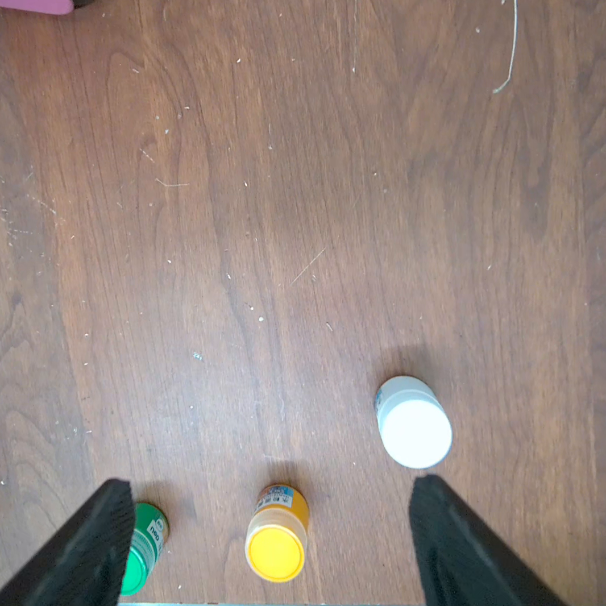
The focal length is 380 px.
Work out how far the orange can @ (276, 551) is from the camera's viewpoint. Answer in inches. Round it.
Somewhere near 8 inches.

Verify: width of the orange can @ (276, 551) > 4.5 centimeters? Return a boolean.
false

